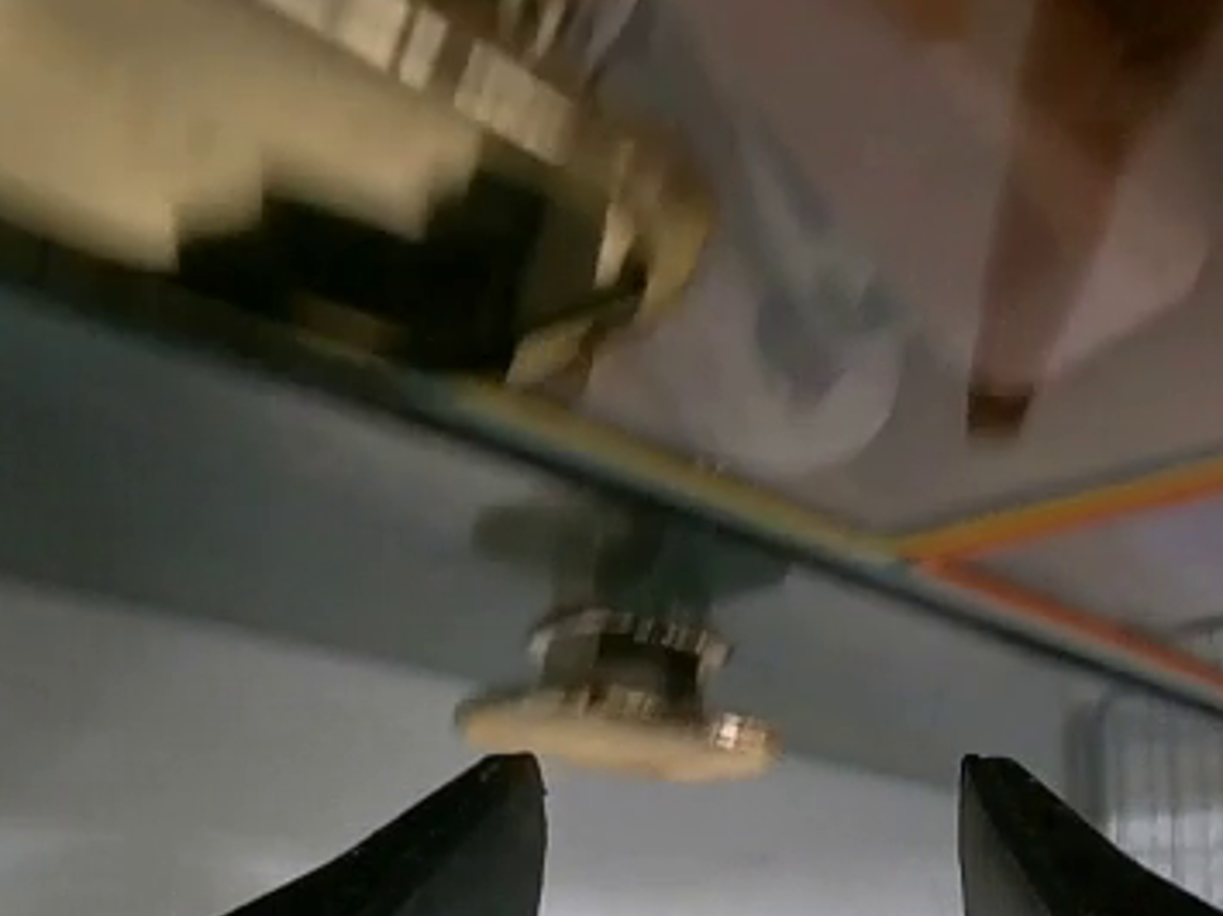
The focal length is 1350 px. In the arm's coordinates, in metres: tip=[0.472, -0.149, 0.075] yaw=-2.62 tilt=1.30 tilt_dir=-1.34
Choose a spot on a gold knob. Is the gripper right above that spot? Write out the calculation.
Gold knob: pixel (614, 728)
Where the gripper would land: (439, 837)
Gap right in the image ~ -0.006 m (measured parallel to the ground, though from here the point appears right of the landing spot)
Gap up in the image ~ 0.007 m
Image right, in the arm's axes = (cos(yaw), sin(yaw)) = (cos(-2.62), sin(-2.62)) = (-0.867, -0.498)
Image up, in the arm's axes = (-sin(yaw), cos(yaw)) = (0.498, -0.867)
Move = gap right * image right + gap up * image up = -0.006 * (-0.867, -0.498) + 0.007 * (0.498, -0.867) = (0.009, -0.003) m
Target = tip + move = (0.472, -0.149) + (0.009, -0.003) = (0.481, -0.152) m
Length of the move = sqrt(0.009**2 + (-0.003)**2) = 0.009 m
Lined up (within 0.02 m)? 0.009 < 0.02, so yes
